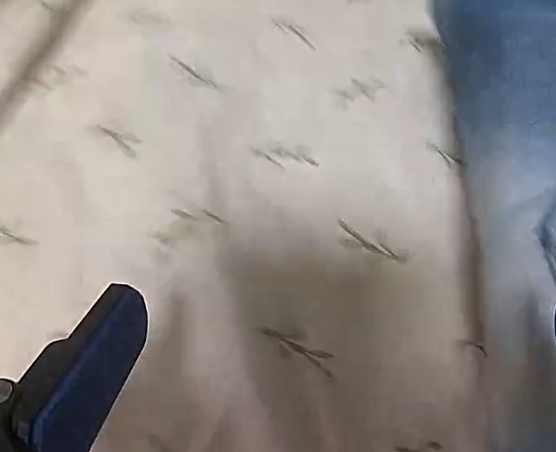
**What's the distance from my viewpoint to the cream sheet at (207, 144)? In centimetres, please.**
roughly 18.4 centimetres

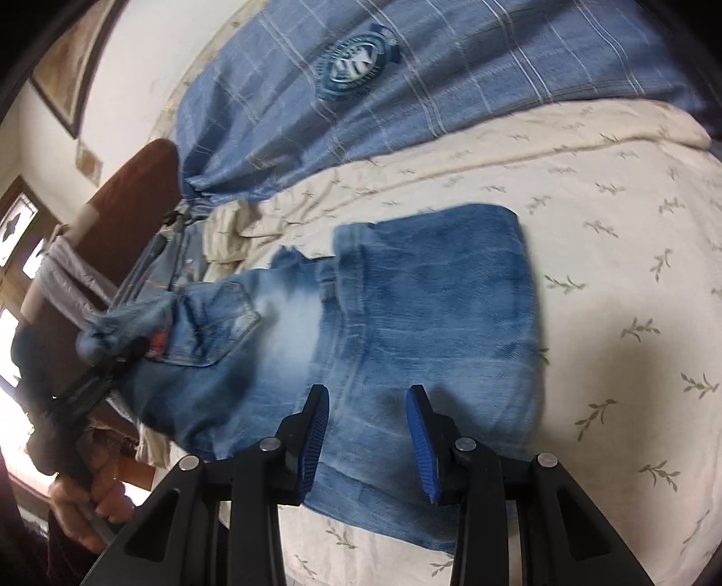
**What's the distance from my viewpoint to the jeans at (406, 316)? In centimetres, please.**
roughly 16.7 centimetres

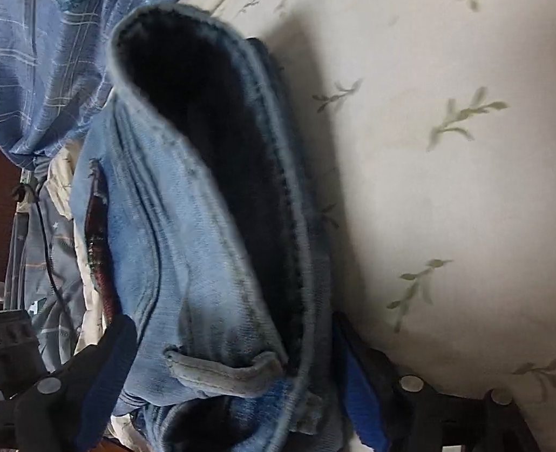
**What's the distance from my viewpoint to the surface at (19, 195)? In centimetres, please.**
roughly 60.8 centimetres

